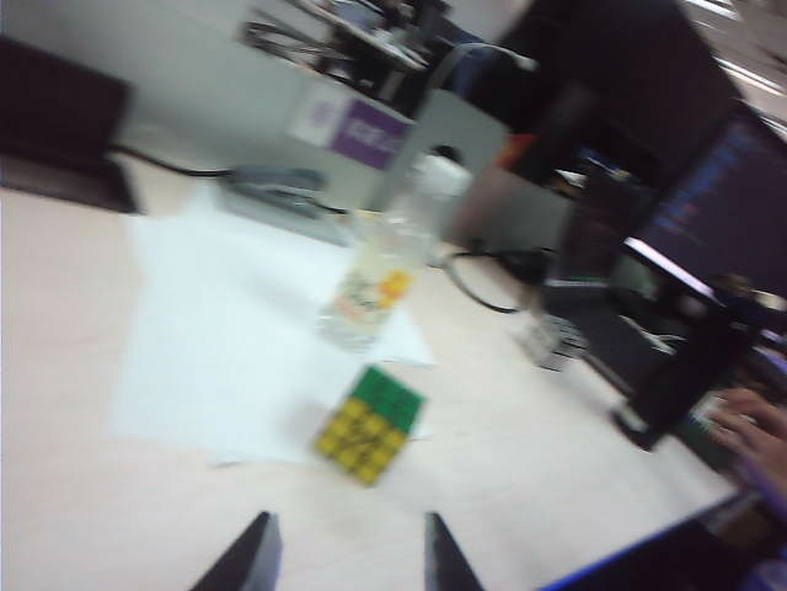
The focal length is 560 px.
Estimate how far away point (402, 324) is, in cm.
67.5
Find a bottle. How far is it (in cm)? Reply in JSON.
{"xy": [397, 246], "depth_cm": 51.2}
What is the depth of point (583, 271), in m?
1.026
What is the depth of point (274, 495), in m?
0.373
